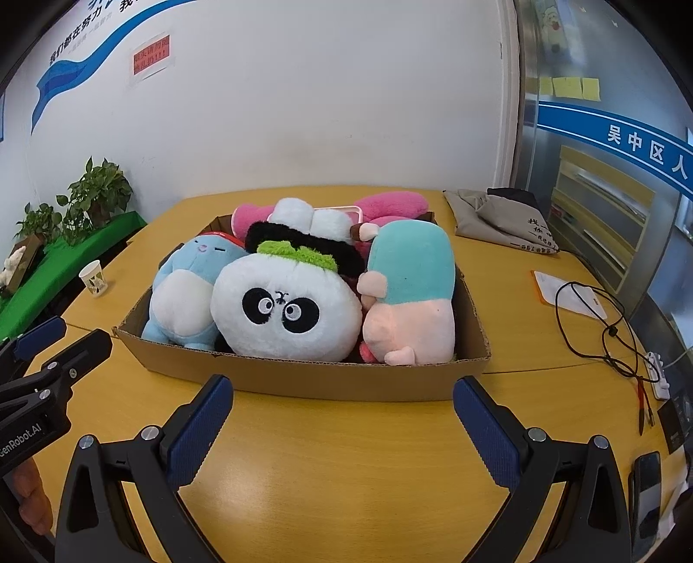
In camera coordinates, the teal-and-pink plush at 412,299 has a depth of 24.2 cm.
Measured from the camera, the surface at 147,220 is 104.2 cm away.
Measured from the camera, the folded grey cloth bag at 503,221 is 56.9 cm away.
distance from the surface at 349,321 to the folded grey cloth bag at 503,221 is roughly 55.2 cm
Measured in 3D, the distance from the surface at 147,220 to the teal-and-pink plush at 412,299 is 138.4 cm.
